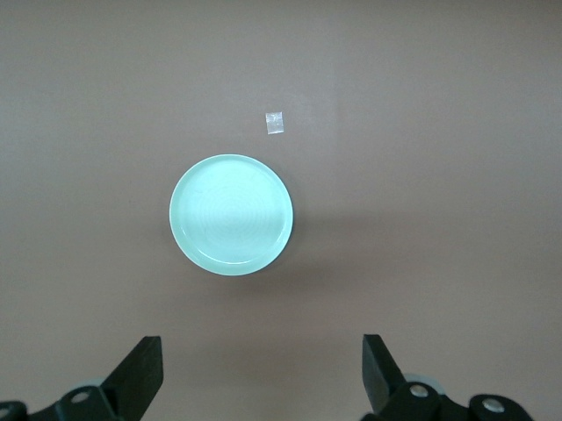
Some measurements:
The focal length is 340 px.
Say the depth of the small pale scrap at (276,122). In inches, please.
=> 20 inches
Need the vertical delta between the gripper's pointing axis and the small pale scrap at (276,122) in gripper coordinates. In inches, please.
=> up 7 inches
